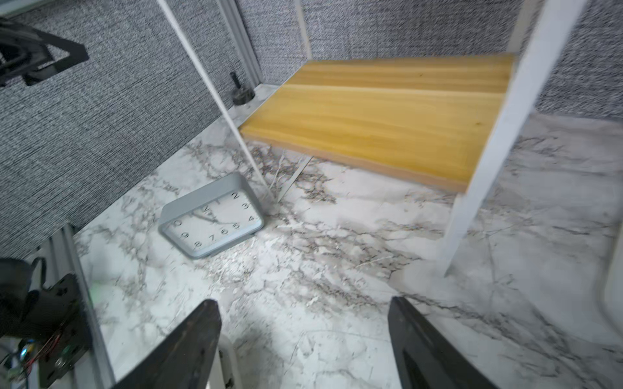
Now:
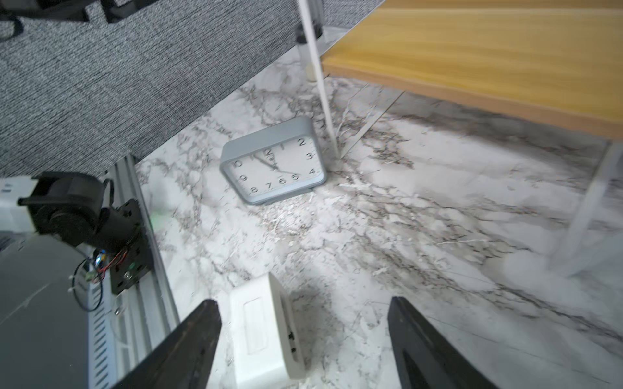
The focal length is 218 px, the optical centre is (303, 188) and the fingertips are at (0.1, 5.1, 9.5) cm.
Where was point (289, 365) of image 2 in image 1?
out of view
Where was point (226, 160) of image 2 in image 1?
[165, 221]
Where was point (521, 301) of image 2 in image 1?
[417, 303]
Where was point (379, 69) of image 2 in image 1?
[282, 135]
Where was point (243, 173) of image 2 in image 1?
[184, 230]
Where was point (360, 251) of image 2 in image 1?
[295, 286]
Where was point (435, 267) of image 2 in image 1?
[355, 288]
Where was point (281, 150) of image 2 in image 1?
[218, 205]
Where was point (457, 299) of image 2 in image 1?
[372, 312]
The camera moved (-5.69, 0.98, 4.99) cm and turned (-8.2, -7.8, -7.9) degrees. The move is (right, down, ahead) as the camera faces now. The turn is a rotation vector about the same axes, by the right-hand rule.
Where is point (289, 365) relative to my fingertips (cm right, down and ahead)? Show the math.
Same point in image 1: out of view, so can't triangulate
Depth ≈ 18.5 cm
Right of the camera ≈ -1.2 cm
Down from the camera ≈ 14.1 cm
From the fingertips = (right, down, depth) − fingertips = (-1.2, 14.1, 18.5) − (0.1, 5.1, 9.5) = (-1.3, 9.0, 9.0) cm
Between the fingers? no
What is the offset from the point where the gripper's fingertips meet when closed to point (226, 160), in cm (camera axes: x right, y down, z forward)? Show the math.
Same point in image 1: (165, 221)
Lens distortion: small
With the camera's turn undone = (165, 221) rotated by (8.2, 7.8, 7.9) degrees = (203, 173)
Parallax in x = 203 − 226 = -23 px
Pixels from centre = 203 − 303 = -100 px
Depth = (focal length × move right − pixels from centre × move ahead) ÷ parallax = (218 × (-5.69) − (-100) × 4.99) ÷ (-23) = (-1240.42 − (-499)) ÷ (-23) = -741.42 ÷ (-23) = 32.2 cm
Right of the camera ≈ -11.4 cm
Down from the camera ≈ -3.9 cm
From the fingertips = (right, down, depth) − fingertips = (-11.4, -3.9, 32.2) − (0.1, 5.1, 9.5) = (-11.5, -9.0, 22.7) cm
Between the fingers? no
